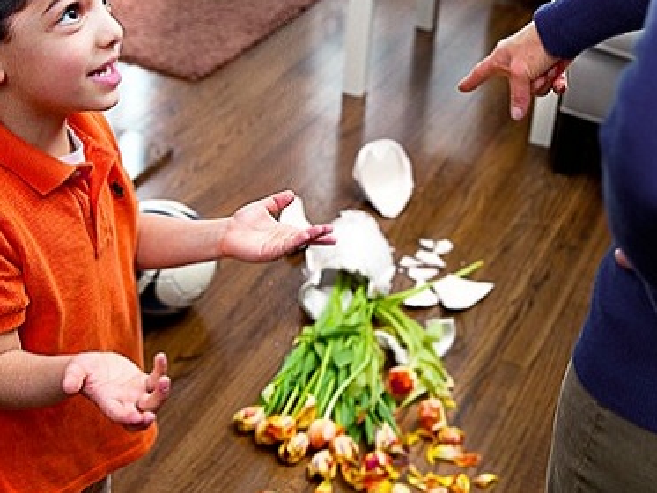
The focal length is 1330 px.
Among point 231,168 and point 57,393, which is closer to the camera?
point 57,393

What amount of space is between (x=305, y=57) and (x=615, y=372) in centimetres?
248

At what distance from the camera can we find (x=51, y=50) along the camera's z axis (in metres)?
1.16

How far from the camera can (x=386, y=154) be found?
283 cm

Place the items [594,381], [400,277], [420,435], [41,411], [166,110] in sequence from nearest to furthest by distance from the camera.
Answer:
[594,381]
[41,411]
[420,435]
[400,277]
[166,110]

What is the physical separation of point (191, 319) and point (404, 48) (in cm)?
138

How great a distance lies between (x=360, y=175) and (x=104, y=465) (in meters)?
1.51

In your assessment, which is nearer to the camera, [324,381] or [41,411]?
[41,411]

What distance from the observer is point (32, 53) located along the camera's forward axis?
3.81 ft

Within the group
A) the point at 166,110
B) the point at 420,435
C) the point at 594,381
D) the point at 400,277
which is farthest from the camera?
the point at 166,110

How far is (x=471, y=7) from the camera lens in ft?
12.5

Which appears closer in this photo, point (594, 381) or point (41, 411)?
point (594, 381)

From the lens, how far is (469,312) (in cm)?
251

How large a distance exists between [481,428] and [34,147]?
1.20m

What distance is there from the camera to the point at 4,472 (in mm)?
1315

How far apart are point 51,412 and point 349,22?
2.00m

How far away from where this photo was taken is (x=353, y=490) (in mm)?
2070

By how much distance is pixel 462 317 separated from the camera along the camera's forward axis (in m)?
2.49

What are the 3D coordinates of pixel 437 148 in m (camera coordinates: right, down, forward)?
(0.25, -0.23, 3.07)

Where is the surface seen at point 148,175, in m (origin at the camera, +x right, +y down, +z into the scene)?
(-0.39, -0.15, 2.84)

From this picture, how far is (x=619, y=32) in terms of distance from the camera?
1177mm

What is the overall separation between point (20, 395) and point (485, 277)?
1.55 metres

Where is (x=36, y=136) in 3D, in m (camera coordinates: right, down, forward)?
(-0.27, -0.10, 1.22)
